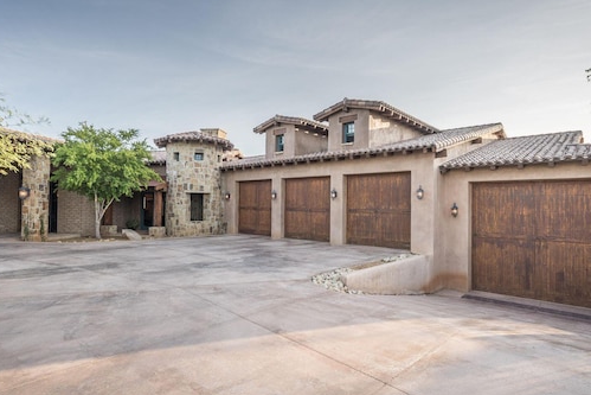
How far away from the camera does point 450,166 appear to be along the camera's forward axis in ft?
34.2

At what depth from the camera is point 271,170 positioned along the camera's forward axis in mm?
15116

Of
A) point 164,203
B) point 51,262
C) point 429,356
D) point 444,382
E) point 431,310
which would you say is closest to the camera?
point 444,382

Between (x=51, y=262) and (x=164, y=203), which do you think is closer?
(x=51, y=262)

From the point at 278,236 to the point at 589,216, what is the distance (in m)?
10.7

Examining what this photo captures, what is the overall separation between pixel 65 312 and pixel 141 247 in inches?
298

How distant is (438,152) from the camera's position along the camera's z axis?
10.5 m

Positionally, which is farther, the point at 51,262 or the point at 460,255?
the point at 460,255

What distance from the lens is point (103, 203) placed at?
587 inches

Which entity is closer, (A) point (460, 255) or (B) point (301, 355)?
(B) point (301, 355)

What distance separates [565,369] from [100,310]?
596cm

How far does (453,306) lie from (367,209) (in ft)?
17.4

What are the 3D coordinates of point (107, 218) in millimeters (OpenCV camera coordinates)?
(-11199, 1249, 18091)

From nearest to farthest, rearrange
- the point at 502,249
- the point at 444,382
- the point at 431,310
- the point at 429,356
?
the point at 444,382 < the point at 429,356 < the point at 431,310 < the point at 502,249

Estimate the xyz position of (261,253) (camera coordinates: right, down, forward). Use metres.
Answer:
(-1.18, 1.87, 10.45)

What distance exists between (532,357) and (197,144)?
614 inches

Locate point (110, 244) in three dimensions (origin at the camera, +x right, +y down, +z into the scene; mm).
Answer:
(-7461, 1898, 12292)

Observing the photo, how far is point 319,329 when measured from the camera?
4.19m

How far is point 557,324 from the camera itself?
6896 millimetres

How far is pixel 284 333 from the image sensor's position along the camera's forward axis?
13.0ft

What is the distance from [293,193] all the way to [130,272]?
8.46 meters

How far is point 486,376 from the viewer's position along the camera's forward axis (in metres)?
3.09

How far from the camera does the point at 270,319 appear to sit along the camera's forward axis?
14.5 feet
